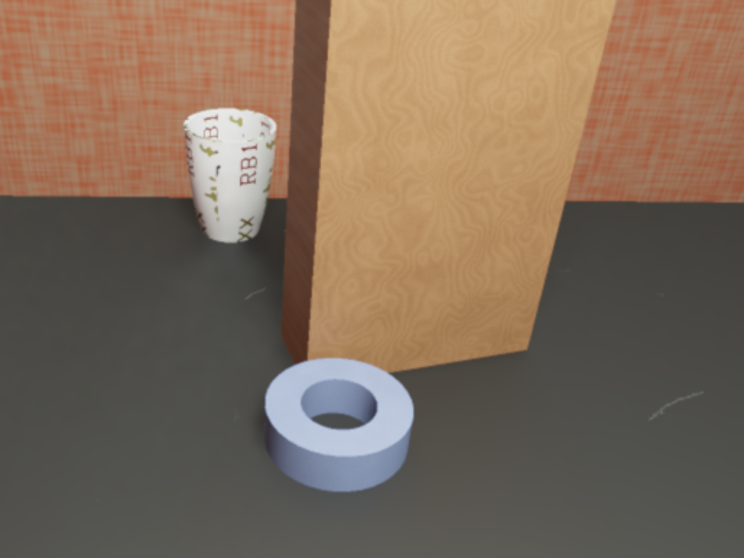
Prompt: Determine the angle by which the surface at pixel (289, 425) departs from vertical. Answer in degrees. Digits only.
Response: 90

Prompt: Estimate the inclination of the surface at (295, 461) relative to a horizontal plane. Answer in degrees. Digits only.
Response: 90

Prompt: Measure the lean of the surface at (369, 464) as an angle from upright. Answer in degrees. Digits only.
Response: 0

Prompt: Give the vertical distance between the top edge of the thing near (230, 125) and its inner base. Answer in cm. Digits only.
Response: 6

